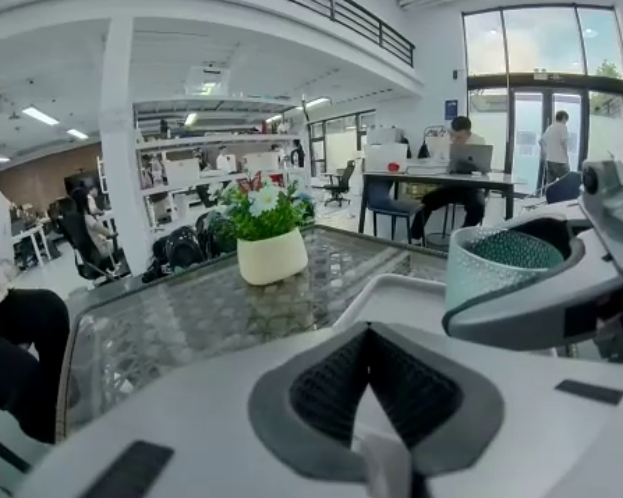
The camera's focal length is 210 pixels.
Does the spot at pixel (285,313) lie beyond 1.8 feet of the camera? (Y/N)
N.

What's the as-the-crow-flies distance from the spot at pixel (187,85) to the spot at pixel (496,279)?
Looks like 9.5 feet.

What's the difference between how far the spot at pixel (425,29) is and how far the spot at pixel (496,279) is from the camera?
I'd say 8.7 feet.

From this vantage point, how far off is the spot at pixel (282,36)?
It's about 5.8 feet away.

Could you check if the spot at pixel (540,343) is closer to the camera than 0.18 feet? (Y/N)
N.

